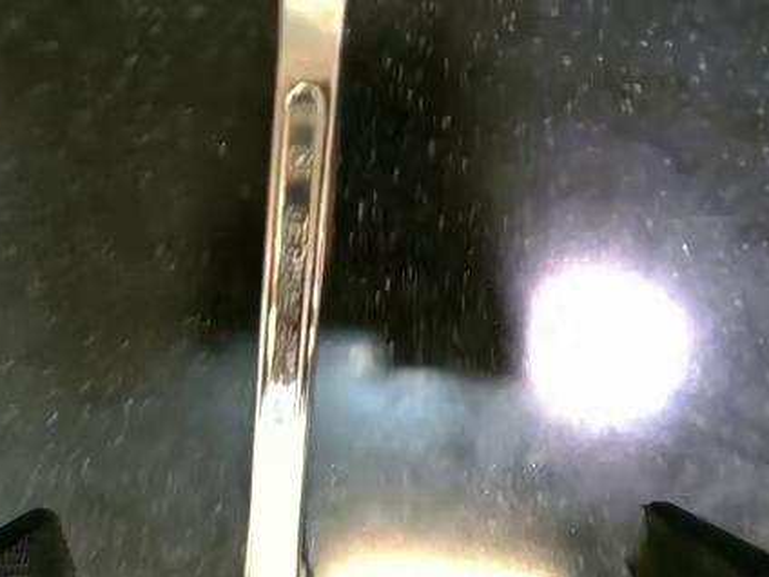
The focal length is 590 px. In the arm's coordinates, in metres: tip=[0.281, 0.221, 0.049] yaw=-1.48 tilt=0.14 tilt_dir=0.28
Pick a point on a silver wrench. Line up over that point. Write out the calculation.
Silver wrench: pixel (285, 363)
Going straight down, the gripper lands at: (348, 408)
Gap right in the image ≈ -0.015 m
Gap up in the image ≈ 0.010 m
Image right, in the arm's axes = (cos(yaw), sin(yaw)) = (cos(-1.48), sin(-1.48)) = (0.091, -0.996)
Image up, in the arm's axes = (-sin(yaw), cos(yaw)) = (0.996, 0.091)
Move = gap right × image right + gap up × image up = -0.015 × (0.091, -0.996) + 0.010 × (0.996, 0.091) = (0.009, 0.016) m
Target = tip + move = (0.281, 0.221) + (0.009, 0.016) = (0.290, 0.237) m
Length of the move = √(0.009² + 0.016²) = 0.018 m
Lined up before the move (within 0.02 m)? 0.018 < 0.02, so yes
